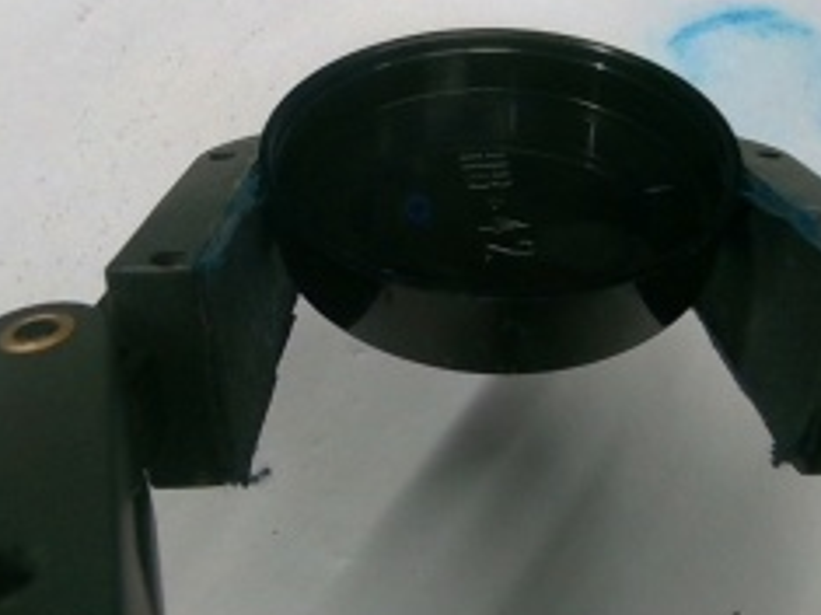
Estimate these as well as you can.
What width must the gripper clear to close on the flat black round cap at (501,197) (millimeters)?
49 mm
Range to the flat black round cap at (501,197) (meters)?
0.096 m
